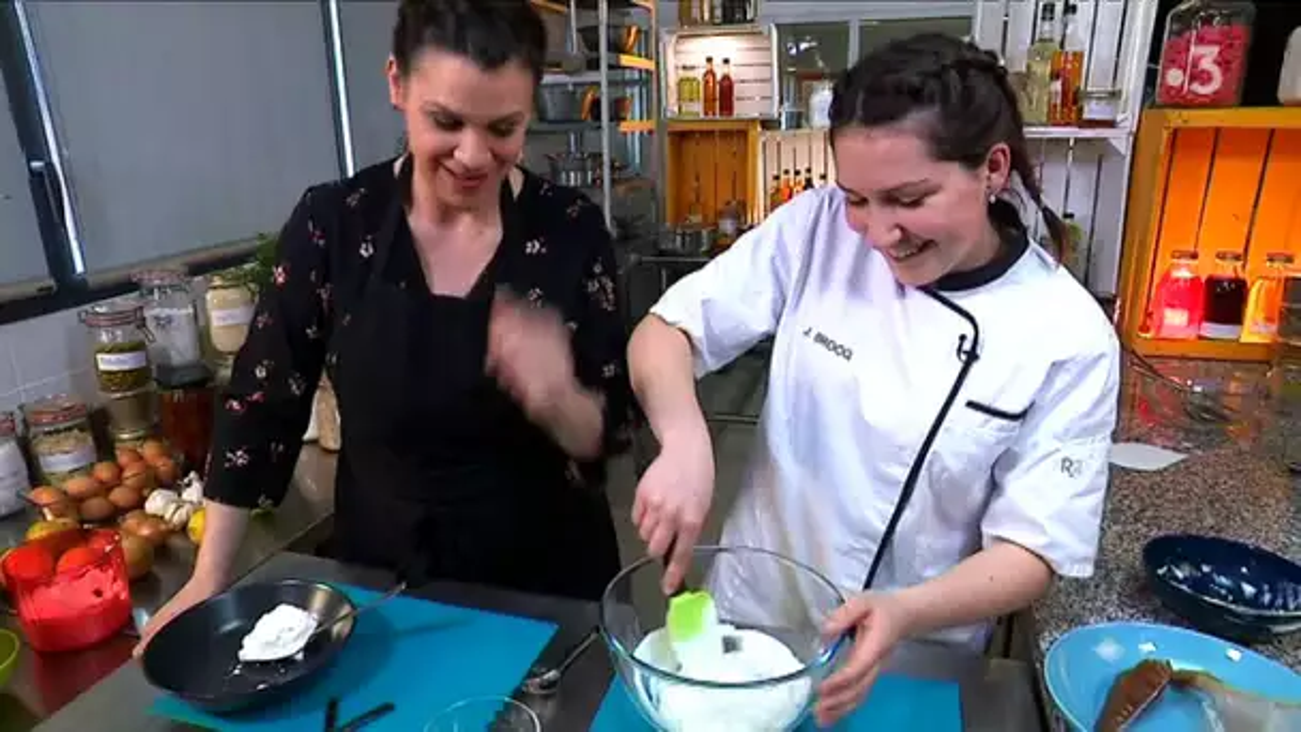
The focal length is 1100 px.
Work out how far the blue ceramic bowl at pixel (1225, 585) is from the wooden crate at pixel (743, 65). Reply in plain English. Going straight from the blue ceramic bowl at pixel (1225, 585) to the wooden crate at pixel (743, 65) covers 264 cm.
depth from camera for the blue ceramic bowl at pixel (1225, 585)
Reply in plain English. The blue ceramic bowl at pixel (1225, 585) has a depth from the camera of 133 cm.
